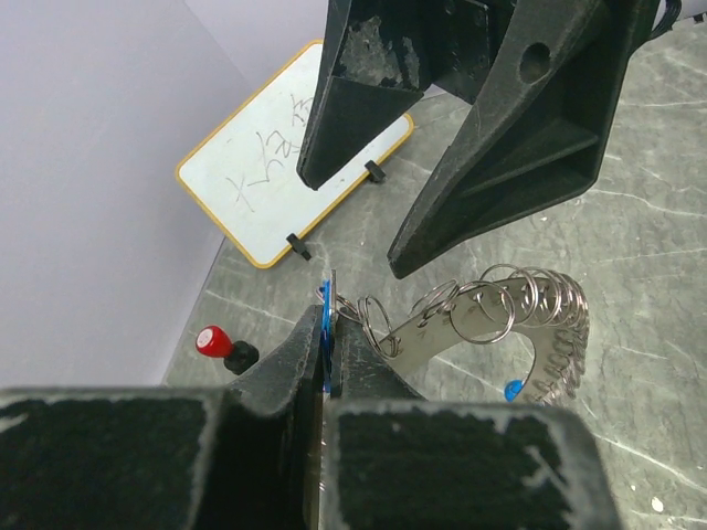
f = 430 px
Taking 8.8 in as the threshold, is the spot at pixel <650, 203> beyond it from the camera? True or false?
True

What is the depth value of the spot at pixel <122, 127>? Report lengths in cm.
60.7 cm

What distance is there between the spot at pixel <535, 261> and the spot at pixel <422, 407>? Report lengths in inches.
17.2 in

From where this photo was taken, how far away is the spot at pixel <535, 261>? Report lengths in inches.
17.0 in

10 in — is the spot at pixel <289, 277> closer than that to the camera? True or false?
False

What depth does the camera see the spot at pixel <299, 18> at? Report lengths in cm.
66.6 cm

